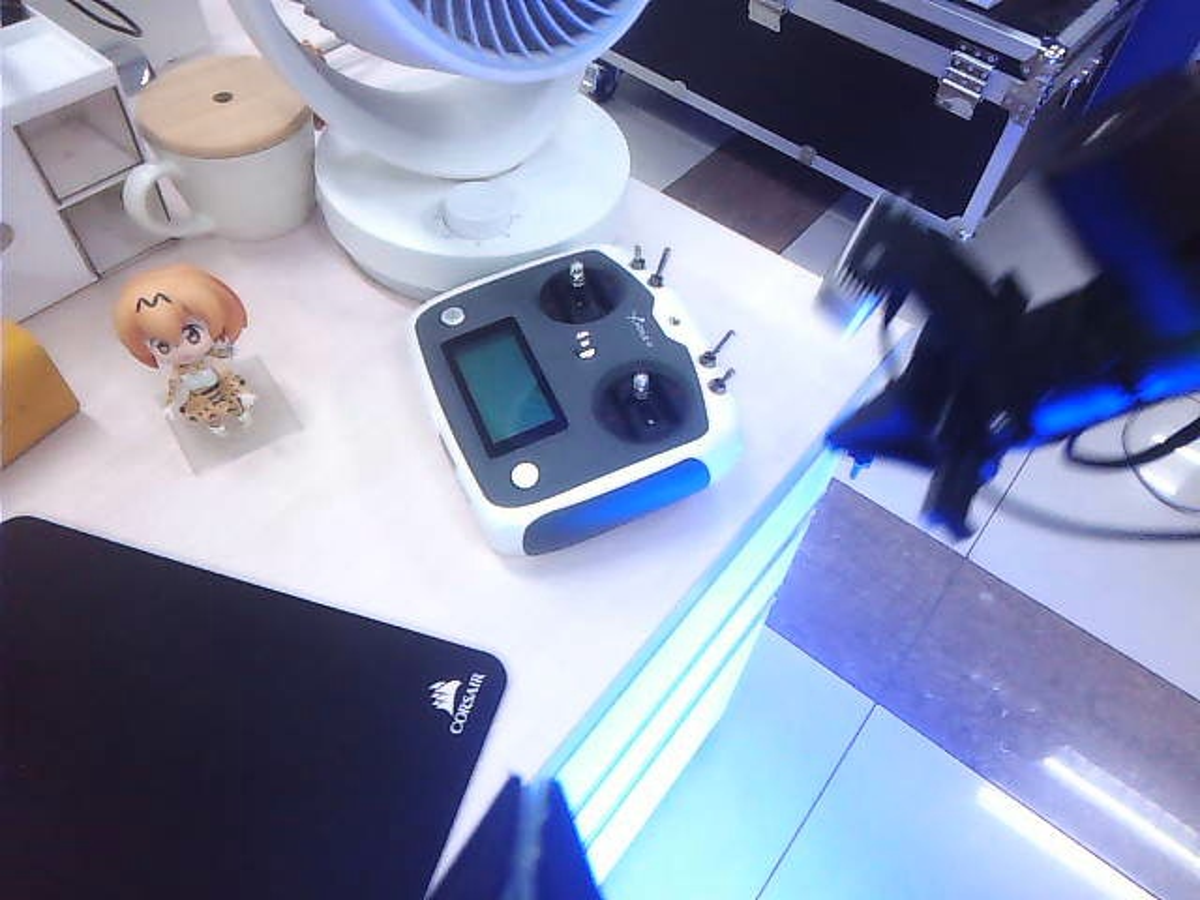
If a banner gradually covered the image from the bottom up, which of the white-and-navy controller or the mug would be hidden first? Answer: The white-and-navy controller
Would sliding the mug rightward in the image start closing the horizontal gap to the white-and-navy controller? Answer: Yes
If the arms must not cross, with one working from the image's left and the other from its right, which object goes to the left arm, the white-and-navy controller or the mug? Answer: The mug
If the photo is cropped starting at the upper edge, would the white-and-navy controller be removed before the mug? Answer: No
